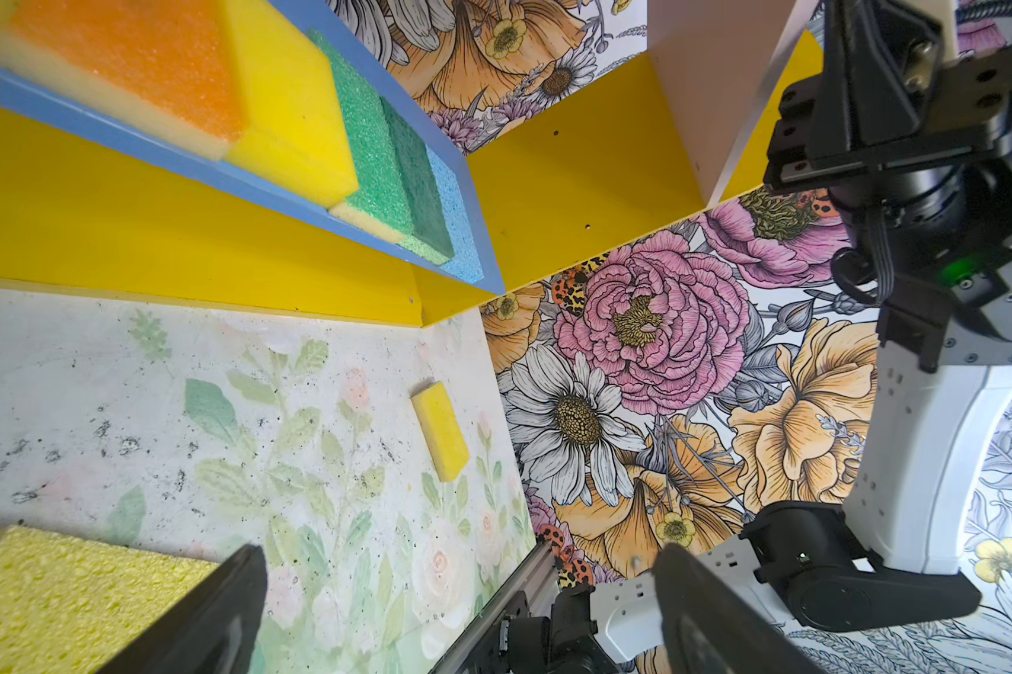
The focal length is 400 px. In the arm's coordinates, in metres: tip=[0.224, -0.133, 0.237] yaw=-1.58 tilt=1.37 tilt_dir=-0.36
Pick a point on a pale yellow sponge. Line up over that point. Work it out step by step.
Pale yellow sponge: at (60, 598)
Where the gripper would land: (34, 638)
Offset right in the image ≈ 0.002 m
Offset up in the image ≈ 0.015 m
Image right, in the arm's axes = (cos(yaw), sin(yaw)) = (cos(-1.58), sin(-1.58)) = (-0.009, -1.000)
Image up, in the arm's axes = (-sin(yaw), cos(yaw)) = (1.000, -0.009)
Move = offset right × image right + offset up × image up = 0.002 × (-0.009, -1.000) + 0.015 × (1.000, -0.009) = (0.015, -0.002) m
New position = tip + move = (0.224, -0.133) + (0.015, -0.002) = (0.239, -0.135) m
Distance to move = √(0.015² + (-0.002)²) = 0.015 m
Already lined up (within 0.02 m)? 0.015 < 0.02, so yes
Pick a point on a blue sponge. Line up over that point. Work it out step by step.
Blue sponge: at (463, 265)
Where the gripper would land: (34, 638)
Offset right in the image ≈ 0.124 m
Offset up in the image ≈ 0.275 m
Image right, in the arm's axes = (cos(yaw), sin(yaw)) = (cos(-1.58), sin(-1.58)) = (-0.009, -1.000)
Image up, in the arm's axes = (-sin(yaw), cos(yaw)) = (1.000, -0.009)
Move = offset right × image right + offset up × image up = 0.124 × (-0.009, -1.000) + 0.275 × (1.000, -0.009) = (0.274, -0.126) m
New position = tip + move = (0.224, -0.133) + (0.274, -0.126) = (0.498, -0.259) m
Distance to move = √(0.274² + (-0.126)²) = 0.302 m
Already lined up (within 0.02 m)? 0.302 ≥ 0.02, so no
